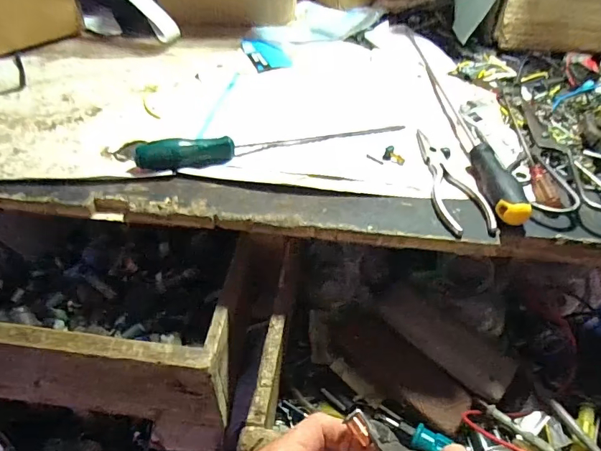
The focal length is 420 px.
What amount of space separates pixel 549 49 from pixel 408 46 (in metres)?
0.183

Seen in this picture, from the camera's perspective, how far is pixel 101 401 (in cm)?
42.5

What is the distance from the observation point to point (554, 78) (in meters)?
0.549

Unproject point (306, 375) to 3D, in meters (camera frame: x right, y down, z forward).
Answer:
(0.006, 0.162, 0.458)

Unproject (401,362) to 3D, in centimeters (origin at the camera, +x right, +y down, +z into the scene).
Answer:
(10.8, 14.6, 45.5)

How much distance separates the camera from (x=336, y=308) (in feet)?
1.584

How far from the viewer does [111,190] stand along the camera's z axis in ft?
1.308

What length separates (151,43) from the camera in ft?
2.064

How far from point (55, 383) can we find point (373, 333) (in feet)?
1.075

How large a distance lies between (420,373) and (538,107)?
342 mm

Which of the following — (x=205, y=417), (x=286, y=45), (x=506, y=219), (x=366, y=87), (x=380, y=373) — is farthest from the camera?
(x=286, y=45)

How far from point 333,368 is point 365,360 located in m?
0.036

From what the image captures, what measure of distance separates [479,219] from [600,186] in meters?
0.137

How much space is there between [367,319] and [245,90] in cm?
31.9

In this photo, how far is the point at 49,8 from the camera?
0.587 m

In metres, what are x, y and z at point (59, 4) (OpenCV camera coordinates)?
(-0.341, -0.312, 0.590)

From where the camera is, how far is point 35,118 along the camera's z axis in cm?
48.1

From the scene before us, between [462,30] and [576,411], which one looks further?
[462,30]

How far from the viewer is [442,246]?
36.8 cm

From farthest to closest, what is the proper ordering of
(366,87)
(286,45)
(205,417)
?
(286,45), (366,87), (205,417)

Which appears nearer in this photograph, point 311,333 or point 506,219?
point 506,219

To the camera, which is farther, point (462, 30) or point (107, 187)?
point (462, 30)

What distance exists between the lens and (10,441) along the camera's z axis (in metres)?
0.809
